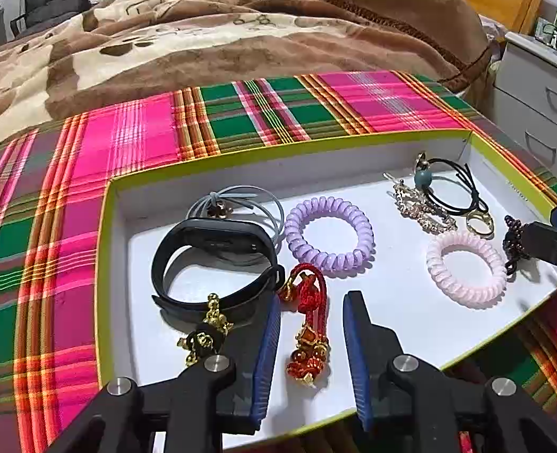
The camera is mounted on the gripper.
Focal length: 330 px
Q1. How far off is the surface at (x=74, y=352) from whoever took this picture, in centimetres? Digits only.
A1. 13.5

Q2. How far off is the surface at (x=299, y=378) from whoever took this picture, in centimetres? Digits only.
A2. 12.8

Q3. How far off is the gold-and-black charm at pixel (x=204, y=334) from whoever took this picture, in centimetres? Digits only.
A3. 12.9

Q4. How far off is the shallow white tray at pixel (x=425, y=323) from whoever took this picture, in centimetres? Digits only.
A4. 15.2

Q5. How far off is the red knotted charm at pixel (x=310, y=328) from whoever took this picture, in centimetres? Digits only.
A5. 13.9

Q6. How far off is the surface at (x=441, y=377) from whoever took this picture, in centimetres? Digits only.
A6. 6.8

